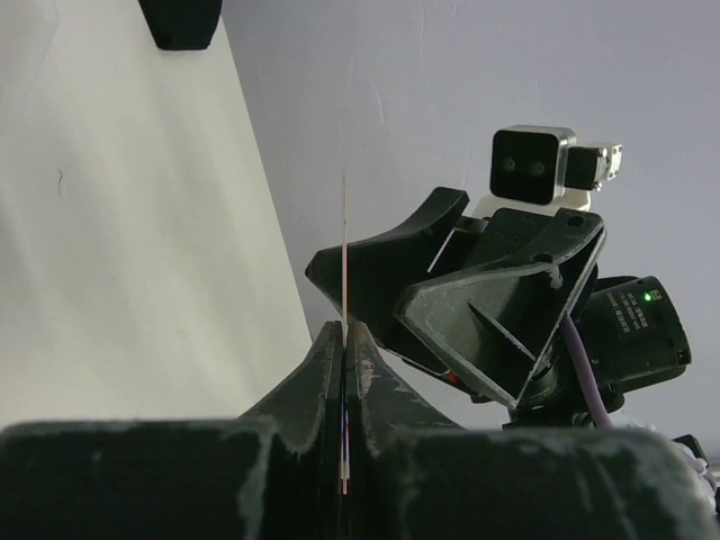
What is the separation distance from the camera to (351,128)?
2.292 ft

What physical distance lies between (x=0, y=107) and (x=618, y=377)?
0.35 m

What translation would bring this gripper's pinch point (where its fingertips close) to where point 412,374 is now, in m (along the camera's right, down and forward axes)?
(0.090, 0.152, 0.650)

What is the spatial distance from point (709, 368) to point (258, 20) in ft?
2.68

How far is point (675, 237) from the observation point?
0.67 metres

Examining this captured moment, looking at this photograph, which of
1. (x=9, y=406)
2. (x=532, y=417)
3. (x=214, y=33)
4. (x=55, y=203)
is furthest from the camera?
(x=214, y=33)

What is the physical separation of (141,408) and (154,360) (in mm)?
38

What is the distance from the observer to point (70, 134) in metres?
0.32

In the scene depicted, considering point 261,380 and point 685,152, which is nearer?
point 261,380

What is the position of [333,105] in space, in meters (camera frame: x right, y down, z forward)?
(-0.038, -0.235, 0.693)

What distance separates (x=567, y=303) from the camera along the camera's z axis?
222 mm

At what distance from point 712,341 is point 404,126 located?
535 millimetres

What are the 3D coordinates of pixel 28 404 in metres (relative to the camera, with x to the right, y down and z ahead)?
(-0.175, 0.071, 0.250)

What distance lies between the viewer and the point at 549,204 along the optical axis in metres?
0.28

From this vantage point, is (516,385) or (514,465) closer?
(514,465)

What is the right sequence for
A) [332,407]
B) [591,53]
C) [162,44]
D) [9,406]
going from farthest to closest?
[591,53]
[162,44]
[9,406]
[332,407]

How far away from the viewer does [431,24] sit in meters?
0.64

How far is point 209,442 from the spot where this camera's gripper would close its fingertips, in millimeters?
117

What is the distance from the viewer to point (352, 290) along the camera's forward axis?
8.92 inches

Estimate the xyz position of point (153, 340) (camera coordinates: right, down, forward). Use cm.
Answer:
(-15.5, 5.3, 36.0)

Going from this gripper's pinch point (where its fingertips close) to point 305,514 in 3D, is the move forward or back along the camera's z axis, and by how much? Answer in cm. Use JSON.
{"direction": "back", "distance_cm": 9.3}

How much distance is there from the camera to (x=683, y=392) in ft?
2.38

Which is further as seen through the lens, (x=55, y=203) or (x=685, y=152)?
(x=685, y=152)

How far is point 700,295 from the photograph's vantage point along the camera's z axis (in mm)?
680

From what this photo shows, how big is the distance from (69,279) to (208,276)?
16.9 centimetres

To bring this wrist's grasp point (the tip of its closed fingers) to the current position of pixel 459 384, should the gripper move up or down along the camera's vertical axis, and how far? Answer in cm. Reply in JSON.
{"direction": "down", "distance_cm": 3.7}

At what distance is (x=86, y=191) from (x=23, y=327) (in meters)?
0.10
